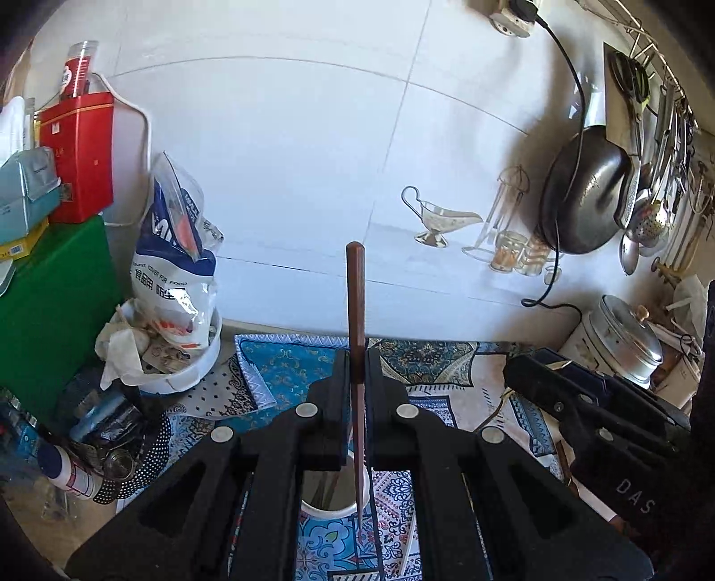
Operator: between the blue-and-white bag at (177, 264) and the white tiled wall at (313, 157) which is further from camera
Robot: The white tiled wall is further away.
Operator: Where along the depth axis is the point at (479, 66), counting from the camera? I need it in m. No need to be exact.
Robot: Somewhere near 0.24 metres.
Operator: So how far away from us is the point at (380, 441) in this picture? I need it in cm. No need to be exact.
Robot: It's 7 centimetres away.
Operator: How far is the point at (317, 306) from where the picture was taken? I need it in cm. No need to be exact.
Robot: It's 45 centimetres away.
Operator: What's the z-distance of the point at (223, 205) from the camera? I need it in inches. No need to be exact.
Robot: 13 inches from the camera.
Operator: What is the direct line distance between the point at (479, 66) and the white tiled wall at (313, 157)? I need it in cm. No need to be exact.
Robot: Estimated: 25 centimetres.
